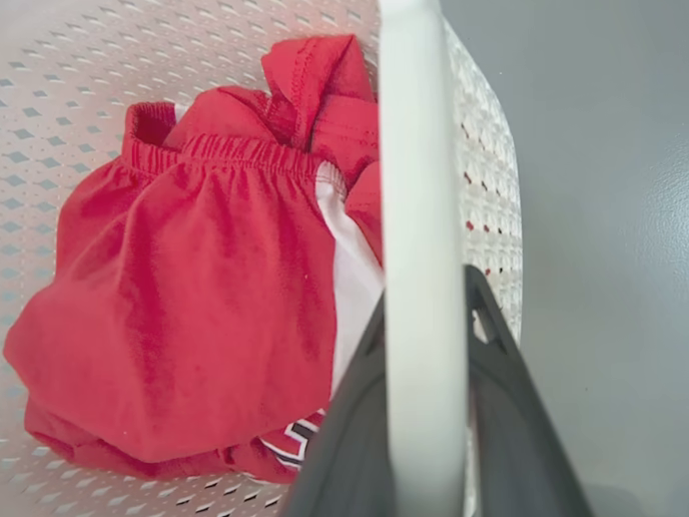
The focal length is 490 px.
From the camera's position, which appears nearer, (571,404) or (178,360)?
(178,360)

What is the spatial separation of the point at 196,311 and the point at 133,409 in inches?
1.60

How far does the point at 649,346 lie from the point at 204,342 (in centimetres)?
18.6

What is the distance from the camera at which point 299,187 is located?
0.613ft

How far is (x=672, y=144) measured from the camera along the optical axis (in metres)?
0.19

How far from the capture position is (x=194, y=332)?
18.5 centimetres

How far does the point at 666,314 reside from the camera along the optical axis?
0.649 ft

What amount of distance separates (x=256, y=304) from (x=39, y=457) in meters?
0.15

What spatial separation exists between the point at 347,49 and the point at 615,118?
0.12 metres

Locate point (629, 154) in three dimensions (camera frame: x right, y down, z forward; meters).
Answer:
(0.127, -0.046, 0.200)

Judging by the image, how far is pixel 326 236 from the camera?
18.0cm

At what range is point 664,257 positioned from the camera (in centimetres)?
19.6

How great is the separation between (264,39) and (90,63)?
0.09 meters

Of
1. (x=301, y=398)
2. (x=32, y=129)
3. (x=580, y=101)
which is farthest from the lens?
(x=32, y=129)

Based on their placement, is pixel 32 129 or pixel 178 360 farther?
pixel 32 129

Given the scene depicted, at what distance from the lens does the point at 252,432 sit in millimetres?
184

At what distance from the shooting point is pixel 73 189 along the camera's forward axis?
0.25 meters

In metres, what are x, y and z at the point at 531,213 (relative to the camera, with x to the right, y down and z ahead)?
(0.091, -0.022, 0.226)

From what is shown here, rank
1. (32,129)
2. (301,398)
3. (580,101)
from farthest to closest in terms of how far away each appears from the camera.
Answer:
1. (32,129)
2. (580,101)
3. (301,398)

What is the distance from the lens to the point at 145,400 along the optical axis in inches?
7.23

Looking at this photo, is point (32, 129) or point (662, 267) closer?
point (662, 267)

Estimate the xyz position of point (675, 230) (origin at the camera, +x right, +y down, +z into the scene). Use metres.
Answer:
(0.144, -0.012, 0.193)

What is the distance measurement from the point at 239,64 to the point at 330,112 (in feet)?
0.17
